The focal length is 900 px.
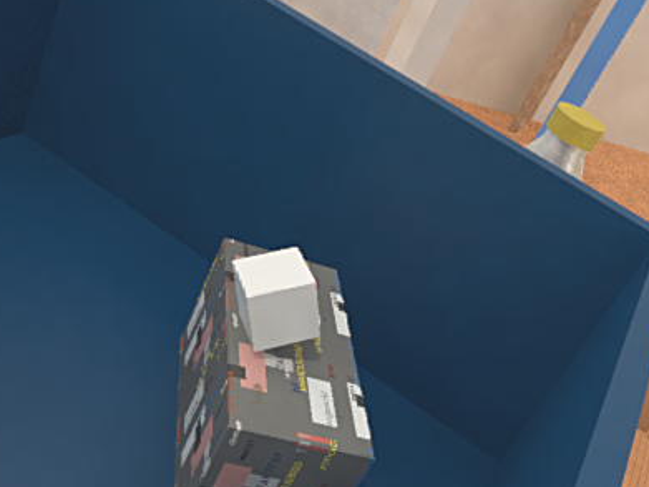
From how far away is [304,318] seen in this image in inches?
15.41

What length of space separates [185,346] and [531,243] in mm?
192

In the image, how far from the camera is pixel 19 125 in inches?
23.59

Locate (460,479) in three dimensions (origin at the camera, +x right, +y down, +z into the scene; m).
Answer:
(0.075, 0.130, 0.502)

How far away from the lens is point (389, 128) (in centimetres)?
49.2

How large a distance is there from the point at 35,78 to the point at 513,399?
361mm

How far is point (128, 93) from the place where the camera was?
0.560 meters

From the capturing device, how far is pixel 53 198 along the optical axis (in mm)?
561

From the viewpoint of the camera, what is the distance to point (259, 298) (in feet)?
1.244

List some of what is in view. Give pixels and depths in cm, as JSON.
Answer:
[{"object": "box", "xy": [266, 426], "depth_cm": 36.4}, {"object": "cube", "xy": [276, 298], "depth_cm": 38.2}]

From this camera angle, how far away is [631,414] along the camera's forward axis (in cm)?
29.8

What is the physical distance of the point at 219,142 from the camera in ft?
1.777

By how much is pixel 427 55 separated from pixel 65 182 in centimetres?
140.6

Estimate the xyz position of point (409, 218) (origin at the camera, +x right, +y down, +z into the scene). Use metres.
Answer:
(0.047, -0.014, 0.503)
